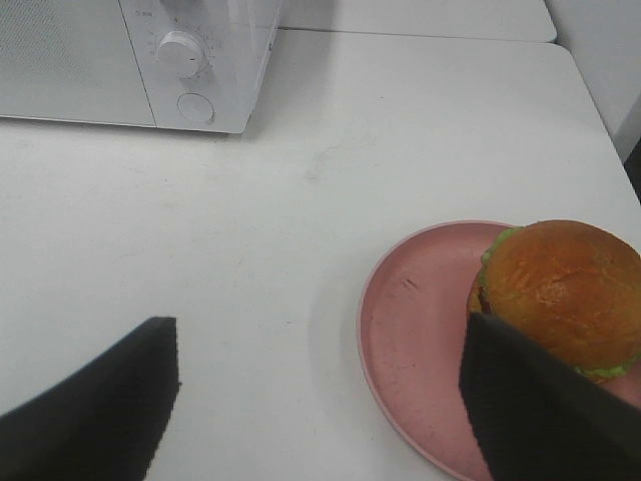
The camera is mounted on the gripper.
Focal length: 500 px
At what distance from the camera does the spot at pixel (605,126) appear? 57.1 centimetres.
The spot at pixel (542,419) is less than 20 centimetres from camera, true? Yes.
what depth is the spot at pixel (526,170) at 51.8 centimetres.
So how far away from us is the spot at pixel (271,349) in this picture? 38.0 centimetres.
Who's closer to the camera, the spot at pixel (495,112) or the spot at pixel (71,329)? The spot at pixel (71,329).
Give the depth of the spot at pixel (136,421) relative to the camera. 9.5 centimetres.
